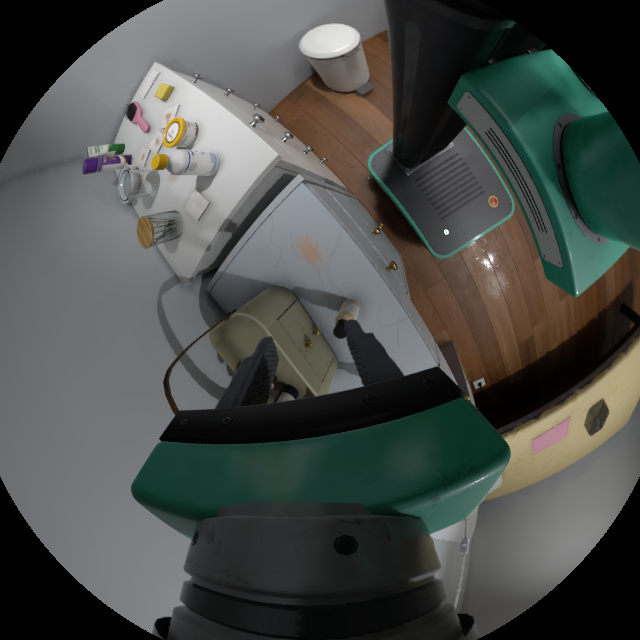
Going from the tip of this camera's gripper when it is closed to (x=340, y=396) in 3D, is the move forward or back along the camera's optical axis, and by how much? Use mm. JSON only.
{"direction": "back", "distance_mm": 114}

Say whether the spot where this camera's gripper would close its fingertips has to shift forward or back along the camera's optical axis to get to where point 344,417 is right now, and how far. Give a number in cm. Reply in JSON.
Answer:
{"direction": "back", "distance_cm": 12.5}

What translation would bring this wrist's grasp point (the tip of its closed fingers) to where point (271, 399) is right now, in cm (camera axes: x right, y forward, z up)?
(-10.8, 29.8, -17.2)

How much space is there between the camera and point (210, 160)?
277 millimetres

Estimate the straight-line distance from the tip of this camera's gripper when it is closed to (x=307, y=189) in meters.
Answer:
0.298

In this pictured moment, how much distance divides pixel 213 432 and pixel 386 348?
42.7 centimetres

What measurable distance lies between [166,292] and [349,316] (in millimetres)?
444

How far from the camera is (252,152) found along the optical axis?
0.281m

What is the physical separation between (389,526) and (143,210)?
0.735 metres

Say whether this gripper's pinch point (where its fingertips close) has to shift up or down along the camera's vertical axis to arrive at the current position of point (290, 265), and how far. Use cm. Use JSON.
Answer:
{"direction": "up", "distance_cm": 12.9}

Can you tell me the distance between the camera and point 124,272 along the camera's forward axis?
1.171 feet

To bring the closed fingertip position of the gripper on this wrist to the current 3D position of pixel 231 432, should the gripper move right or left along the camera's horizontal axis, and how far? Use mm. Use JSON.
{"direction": "left", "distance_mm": 21}

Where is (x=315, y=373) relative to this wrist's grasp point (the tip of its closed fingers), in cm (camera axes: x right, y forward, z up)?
(0.0, 21.9, -8.4)

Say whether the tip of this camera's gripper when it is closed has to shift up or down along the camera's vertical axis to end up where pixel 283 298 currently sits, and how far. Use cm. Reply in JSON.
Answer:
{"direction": "up", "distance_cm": 6.1}

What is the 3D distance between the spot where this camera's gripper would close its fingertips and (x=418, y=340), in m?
0.314

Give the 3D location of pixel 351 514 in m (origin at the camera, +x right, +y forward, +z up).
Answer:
(0.006, 0.029, -0.037)

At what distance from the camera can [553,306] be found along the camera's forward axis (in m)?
0.779

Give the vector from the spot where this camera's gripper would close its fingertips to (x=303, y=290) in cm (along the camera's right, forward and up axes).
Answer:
(-2.6, 25.7, 8.0)

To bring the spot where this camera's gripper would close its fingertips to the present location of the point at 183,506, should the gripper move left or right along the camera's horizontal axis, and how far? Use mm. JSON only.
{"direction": "left", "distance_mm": 26}

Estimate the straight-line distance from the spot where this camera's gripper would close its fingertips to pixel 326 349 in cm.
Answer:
28.6
